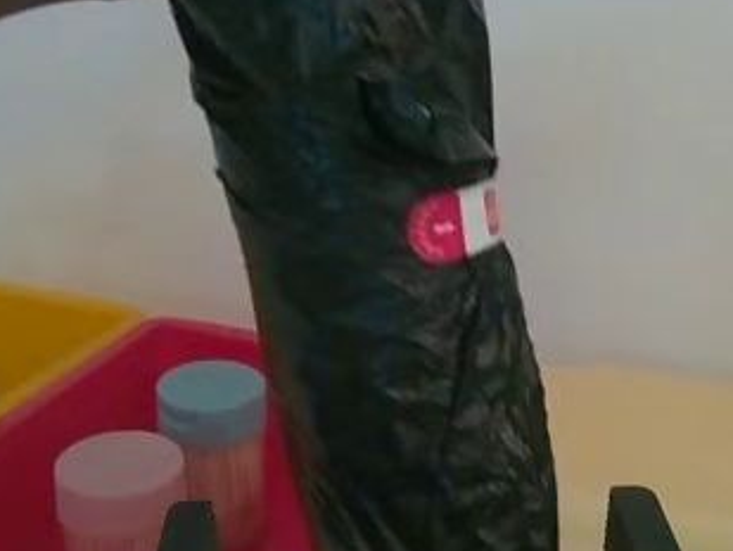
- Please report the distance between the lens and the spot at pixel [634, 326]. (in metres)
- It's 0.513 m away.
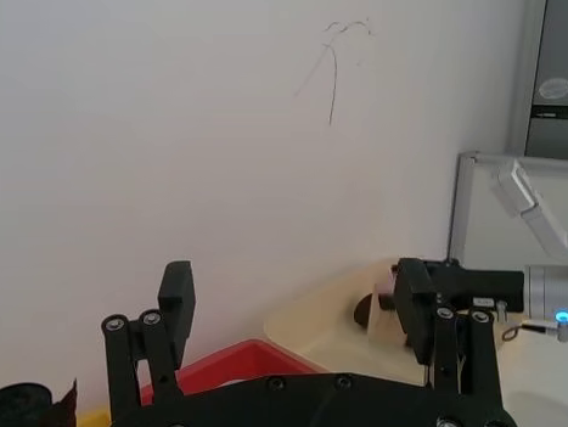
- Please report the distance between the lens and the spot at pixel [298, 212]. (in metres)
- It's 0.707 m away.
